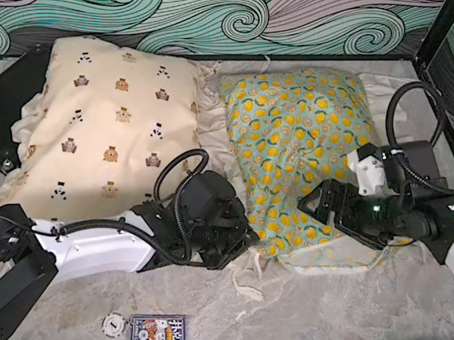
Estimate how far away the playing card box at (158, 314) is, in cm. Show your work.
Edge pixels: (131, 315), (185, 314)
Physical size ≈ 9.2 cm
Size in the image = √((185 - 131)² + (315 - 314)²) = 54 px
Focal length ≈ 480 px
Distance from the camera = focal length · physical size / size in the image = 480 · 9.2 / 54 = 81.8 cm
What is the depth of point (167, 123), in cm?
98.9
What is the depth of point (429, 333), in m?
0.818
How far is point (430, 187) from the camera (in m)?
0.615
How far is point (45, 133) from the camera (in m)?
0.923
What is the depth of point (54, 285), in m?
0.497
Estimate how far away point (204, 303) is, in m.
0.850
